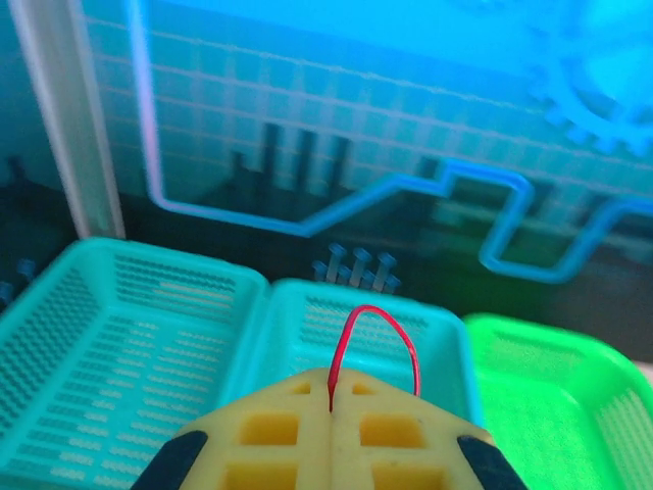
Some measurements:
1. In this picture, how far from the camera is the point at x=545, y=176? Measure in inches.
18.9 in
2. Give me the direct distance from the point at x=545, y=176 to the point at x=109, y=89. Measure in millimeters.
526 mm
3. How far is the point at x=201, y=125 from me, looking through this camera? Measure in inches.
18.7 in
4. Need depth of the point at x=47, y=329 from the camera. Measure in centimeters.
46.9 cm
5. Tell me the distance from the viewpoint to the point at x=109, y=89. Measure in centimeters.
45.4 cm
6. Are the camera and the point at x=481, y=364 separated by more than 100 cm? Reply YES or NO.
NO
